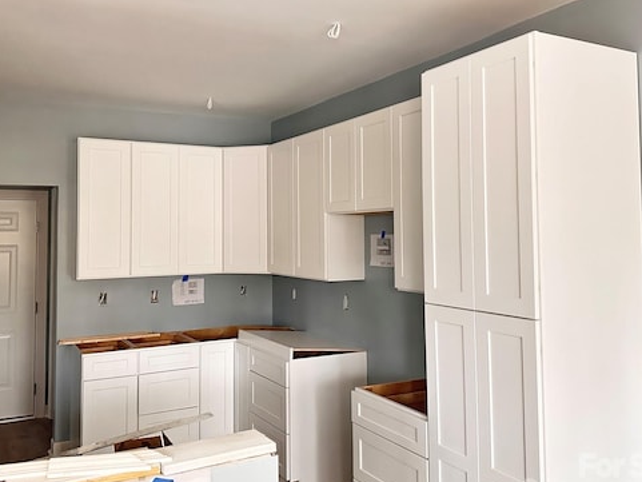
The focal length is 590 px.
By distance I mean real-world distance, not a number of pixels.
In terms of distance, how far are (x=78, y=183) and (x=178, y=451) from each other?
313 cm

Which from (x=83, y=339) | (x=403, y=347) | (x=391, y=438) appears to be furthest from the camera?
(x=83, y=339)

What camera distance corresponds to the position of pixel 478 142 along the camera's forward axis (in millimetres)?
2421

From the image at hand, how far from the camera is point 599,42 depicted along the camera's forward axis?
2.61 meters

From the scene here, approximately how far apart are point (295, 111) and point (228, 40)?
1.87 meters

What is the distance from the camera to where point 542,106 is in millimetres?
2220

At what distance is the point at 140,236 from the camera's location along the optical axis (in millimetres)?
4472

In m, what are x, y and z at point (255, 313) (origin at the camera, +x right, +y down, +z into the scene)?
(-0.59, 0.64, 5.31)

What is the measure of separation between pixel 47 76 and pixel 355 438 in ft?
9.65

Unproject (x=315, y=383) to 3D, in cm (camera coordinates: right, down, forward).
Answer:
(-4, 94, 397)

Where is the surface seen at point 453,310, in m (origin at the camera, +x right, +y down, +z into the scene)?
(0.56, 0.29, 2.58)

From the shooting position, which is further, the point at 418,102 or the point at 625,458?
the point at 418,102

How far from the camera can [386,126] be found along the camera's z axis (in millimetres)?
3365

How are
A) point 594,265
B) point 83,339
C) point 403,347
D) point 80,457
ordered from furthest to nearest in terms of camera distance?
point 83,339, point 403,347, point 594,265, point 80,457

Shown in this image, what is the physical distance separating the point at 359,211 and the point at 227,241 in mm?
1508

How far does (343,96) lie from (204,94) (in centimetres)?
103

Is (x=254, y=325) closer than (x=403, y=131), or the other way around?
(x=403, y=131)

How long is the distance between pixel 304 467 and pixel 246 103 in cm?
271

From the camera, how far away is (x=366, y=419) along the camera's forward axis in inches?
123

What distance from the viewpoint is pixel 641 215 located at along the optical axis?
2.47 metres

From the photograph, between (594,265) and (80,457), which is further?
(594,265)

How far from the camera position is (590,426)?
232 centimetres

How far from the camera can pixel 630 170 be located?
2.44 metres
